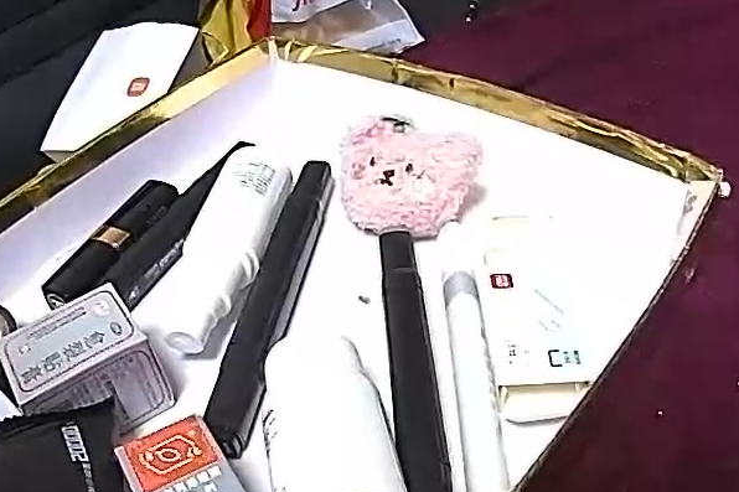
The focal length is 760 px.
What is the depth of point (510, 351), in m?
0.239
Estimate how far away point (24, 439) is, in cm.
20.5
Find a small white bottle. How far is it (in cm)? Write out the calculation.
Position in the image: (334, 469)
Edges: (267, 452), (391, 437)
Size in the image = sqrt((391 - 267)^2 + (452 - 437)^2) = 125 px
Actual size ≈ 3.3 cm
Distance from the camera = focal length * actual size / size in the image = 760 * 3.3 / 125 = 20.1 cm
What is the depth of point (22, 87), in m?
0.967
